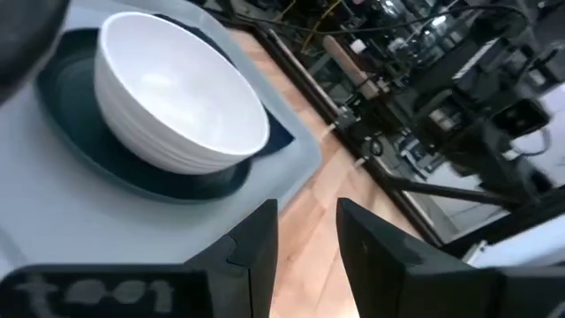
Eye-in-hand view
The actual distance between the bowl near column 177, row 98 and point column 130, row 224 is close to 13.5 cm.
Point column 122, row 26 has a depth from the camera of 21.5 cm.
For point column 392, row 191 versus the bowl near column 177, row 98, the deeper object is point column 392, row 191.
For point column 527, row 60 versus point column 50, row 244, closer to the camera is point column 50, row 244.
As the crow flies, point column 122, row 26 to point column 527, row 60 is 61.3 cm.
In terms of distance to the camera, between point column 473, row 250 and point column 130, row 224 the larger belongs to point column 473, row 250.
